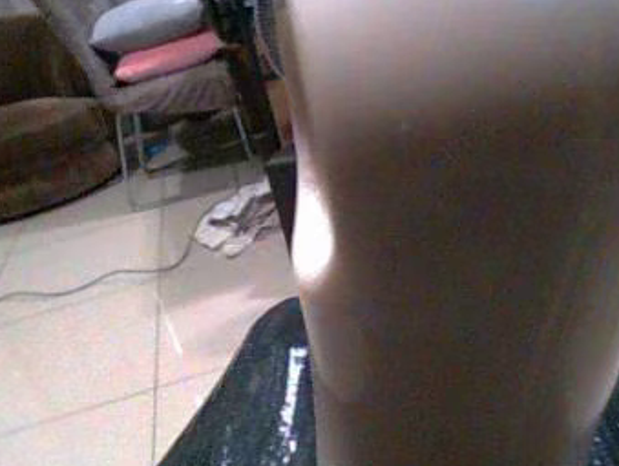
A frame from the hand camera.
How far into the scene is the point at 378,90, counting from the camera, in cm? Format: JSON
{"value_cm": 5.0}
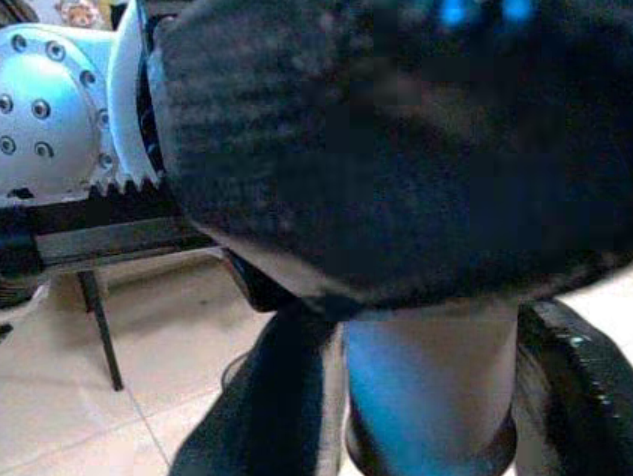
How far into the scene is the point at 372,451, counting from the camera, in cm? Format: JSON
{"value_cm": 8.6}
